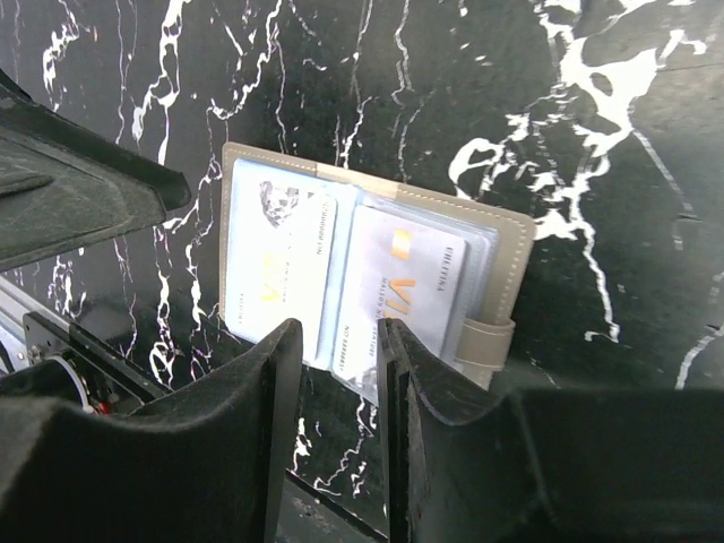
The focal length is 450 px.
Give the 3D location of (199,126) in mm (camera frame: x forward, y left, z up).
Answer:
(247, 91, 83)

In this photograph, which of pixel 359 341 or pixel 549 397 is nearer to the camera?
pixel 549 397

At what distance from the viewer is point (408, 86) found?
17.8 centimetres

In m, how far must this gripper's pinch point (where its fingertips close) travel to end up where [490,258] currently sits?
0.068

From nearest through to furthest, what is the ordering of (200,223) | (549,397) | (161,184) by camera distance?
(549,397), (161,184), (200,223)

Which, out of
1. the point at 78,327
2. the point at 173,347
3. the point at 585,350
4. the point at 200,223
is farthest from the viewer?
the point at 78,327

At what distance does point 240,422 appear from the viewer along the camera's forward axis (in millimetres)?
66

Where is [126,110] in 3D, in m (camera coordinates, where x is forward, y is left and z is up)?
(0.278, 0.150, 0.104)

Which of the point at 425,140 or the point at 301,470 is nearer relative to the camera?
the point at 425,140

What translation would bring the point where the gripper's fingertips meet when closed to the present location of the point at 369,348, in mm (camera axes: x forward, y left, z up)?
(52, -11, -16)

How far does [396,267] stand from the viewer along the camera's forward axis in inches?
7.16

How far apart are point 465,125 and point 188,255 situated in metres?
0.190

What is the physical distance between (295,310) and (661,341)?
152 millimetres

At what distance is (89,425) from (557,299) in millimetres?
164

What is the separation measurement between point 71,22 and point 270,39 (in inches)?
6.89

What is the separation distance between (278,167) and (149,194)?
8.2 cm

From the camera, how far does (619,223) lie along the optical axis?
151 mm

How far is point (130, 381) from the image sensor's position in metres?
0.362

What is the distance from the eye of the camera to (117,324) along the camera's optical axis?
13.76 inches

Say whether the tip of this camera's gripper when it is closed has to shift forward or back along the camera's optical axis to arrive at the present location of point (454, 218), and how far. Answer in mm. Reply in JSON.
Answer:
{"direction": "forward", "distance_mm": 32}

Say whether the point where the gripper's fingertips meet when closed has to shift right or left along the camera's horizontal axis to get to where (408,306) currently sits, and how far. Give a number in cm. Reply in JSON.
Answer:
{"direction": "right", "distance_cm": 2.7}

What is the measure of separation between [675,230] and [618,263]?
20 mm

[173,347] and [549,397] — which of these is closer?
[549,397]

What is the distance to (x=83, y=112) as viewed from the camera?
30.5 centimetres

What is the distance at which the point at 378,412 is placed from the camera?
0.746ft

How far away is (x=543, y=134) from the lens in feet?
0.514

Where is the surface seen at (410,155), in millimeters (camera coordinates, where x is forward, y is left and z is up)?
(185, -20, 50)
